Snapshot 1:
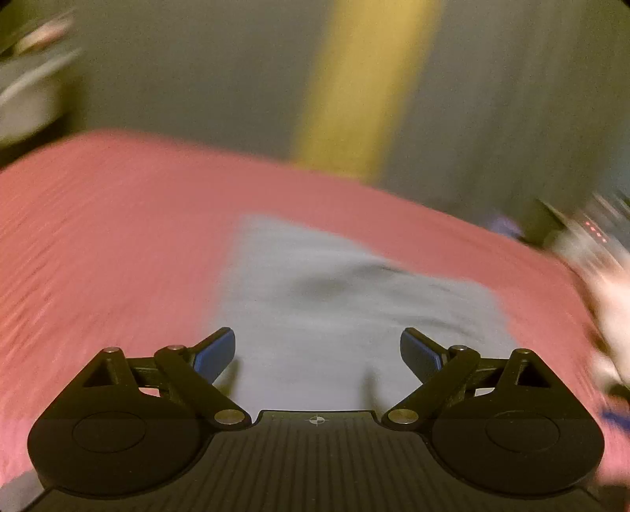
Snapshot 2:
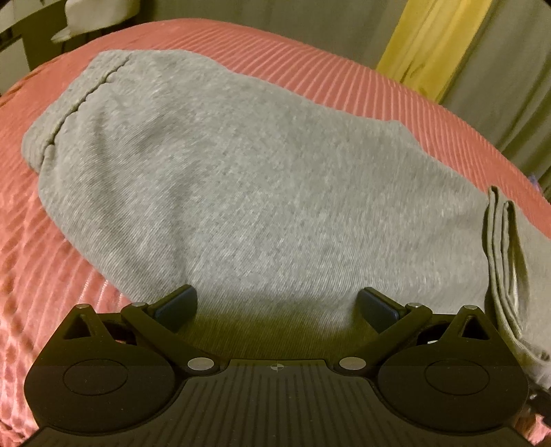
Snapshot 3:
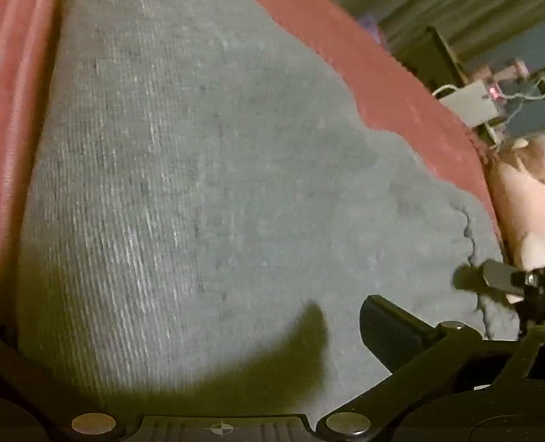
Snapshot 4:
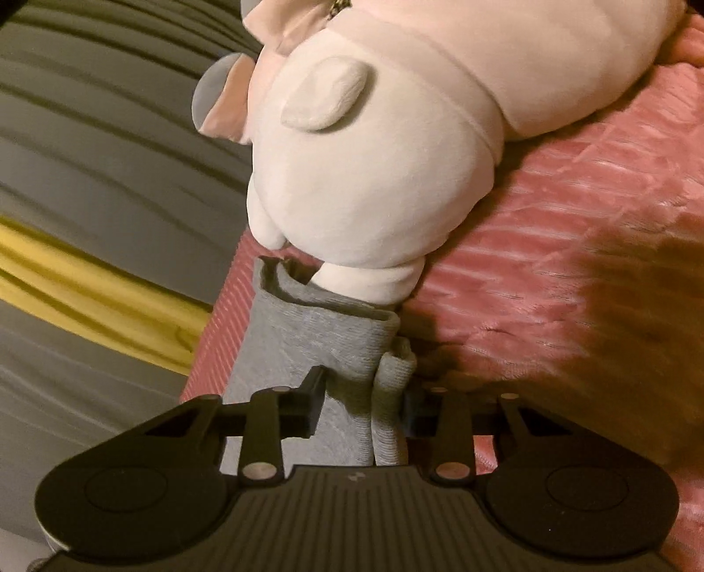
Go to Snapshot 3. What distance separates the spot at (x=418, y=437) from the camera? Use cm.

around 6.1 cm

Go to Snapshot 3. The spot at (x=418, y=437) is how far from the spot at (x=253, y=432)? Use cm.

around 2.7 cm

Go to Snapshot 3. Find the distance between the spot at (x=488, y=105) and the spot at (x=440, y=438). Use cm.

around 154.9 cm

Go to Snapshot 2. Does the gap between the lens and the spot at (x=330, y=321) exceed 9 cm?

yep

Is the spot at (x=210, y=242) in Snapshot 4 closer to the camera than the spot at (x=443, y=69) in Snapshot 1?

nope

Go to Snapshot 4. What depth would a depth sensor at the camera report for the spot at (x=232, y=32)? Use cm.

around 101.5 cm

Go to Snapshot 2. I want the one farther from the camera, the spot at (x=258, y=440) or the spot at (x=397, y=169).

the spot at (x=397, y=169)

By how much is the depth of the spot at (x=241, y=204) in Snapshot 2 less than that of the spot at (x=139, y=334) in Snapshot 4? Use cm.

96.0 cm

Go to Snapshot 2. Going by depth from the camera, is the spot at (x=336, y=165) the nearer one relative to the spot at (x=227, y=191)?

nope

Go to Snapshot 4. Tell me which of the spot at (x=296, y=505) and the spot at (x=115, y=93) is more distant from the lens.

the spot at (x=115, y=93)

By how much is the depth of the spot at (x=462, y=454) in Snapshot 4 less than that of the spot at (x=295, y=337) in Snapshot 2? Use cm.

7.1 cm

